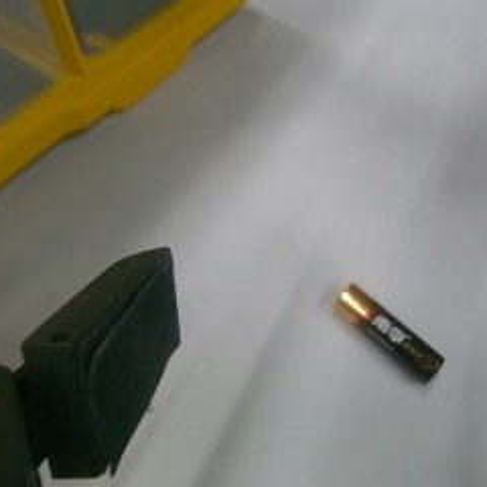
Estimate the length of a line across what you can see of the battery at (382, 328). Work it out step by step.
Physical span ≈ 4.9 cm
Edge pixels: (341, 292), (435, 373)
Span in the image = √((435 − 341)² + (373 − 292)²) = 124 px
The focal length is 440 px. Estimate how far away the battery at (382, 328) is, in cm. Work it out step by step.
Depth = focal length × physical span / span in the image = 440 × 4.9 / 124 = 17.4 cm
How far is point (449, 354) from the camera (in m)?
0.192
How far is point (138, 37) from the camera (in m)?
0.224
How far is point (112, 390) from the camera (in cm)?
6.8
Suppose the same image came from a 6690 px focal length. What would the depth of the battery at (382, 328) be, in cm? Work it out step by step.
Depth = focal length × physical span / span in the image = 6690 × 4.9 / 124 = 264.4 cm
